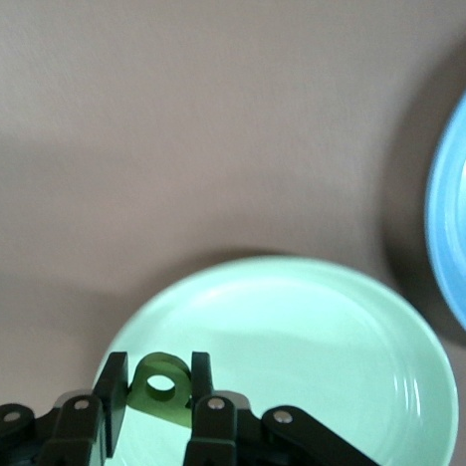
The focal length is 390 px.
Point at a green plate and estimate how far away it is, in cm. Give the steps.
Location: (306, 334)
Endpoints: (159, 294), (457, 403)
Size in pixels = sqrt((457 - 159)**2 + (403 - 294)**2) = 317 px
Real size ~ 16.7 cm
Distance = focal length * real size / size in pixels = 390 * 16.7 / 317 = 20.5 cm
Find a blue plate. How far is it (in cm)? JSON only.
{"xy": [463, 179], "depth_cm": 19.0}
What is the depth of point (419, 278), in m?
0.215
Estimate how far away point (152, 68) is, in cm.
19.5
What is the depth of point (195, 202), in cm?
21.0
